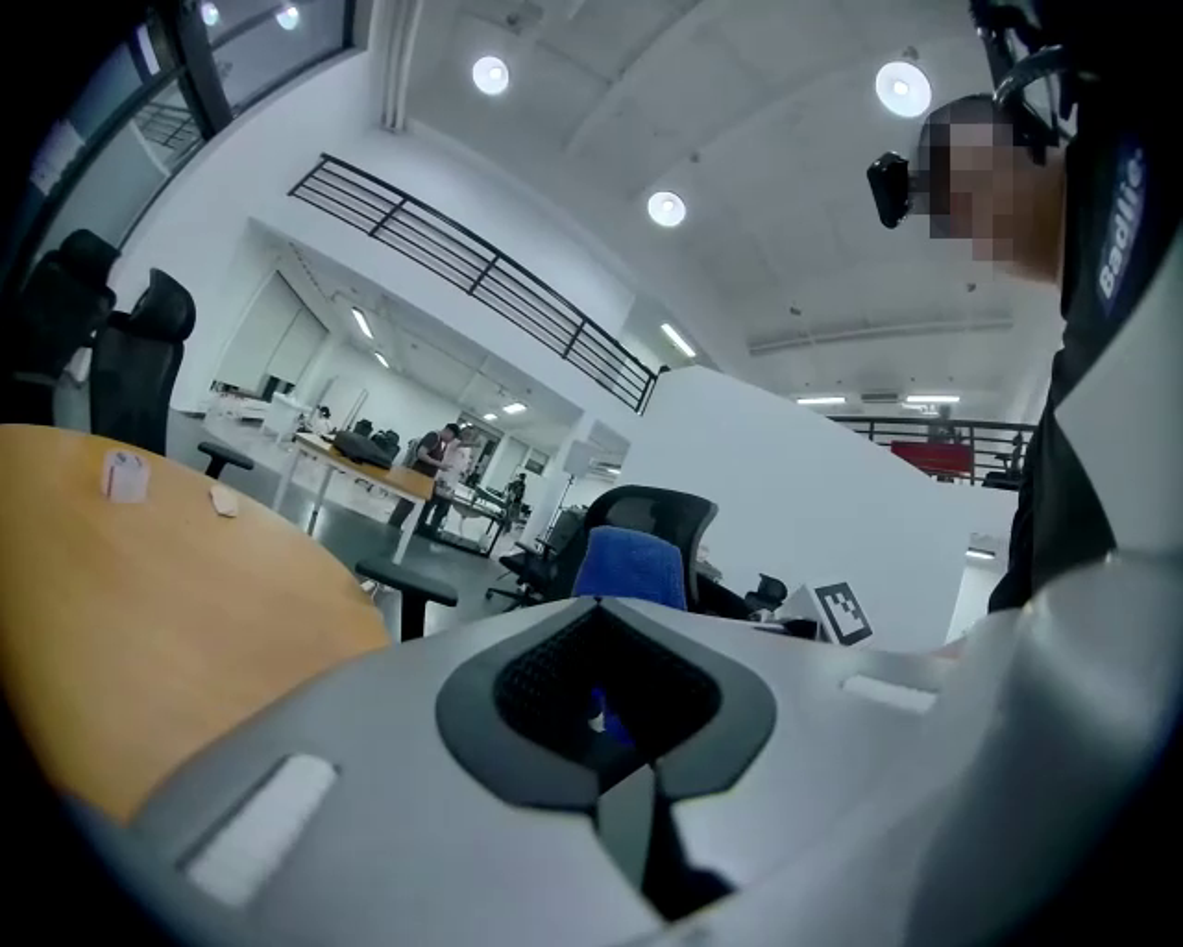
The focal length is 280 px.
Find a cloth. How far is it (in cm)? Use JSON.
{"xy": [633, 565], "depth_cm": 20.6}
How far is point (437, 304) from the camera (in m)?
2.802
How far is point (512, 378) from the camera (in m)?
3.834
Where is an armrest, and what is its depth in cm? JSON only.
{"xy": [411, 579], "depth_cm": 55.4}
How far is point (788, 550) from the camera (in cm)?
205.5
